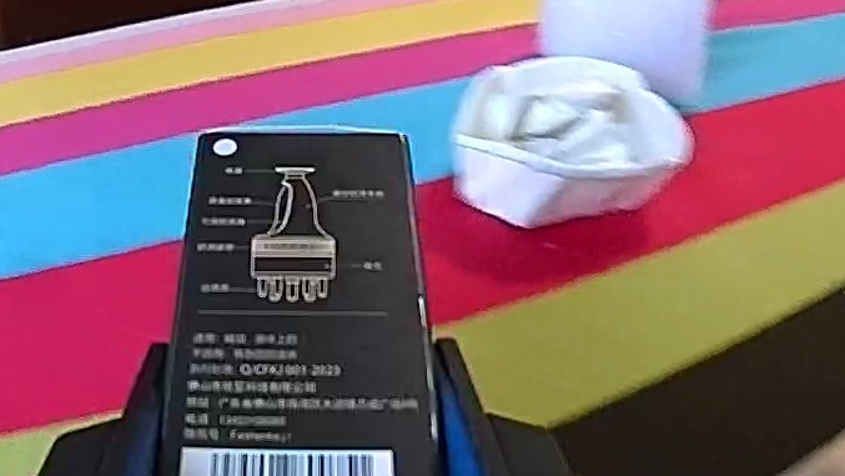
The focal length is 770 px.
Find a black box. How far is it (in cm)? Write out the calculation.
Pixel: (295, 329)
Endpoints: (166, 389), (436, 389)
Apparent size = 436 - 166 = 270 px
Physical size ≈ 3.9 cm
Depth = focal length * physical size / apparent size = 770 * 3.9 / 270 = 11.1 cm
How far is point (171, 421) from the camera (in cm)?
10.4
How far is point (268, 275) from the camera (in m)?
0.122
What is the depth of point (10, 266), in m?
0.253
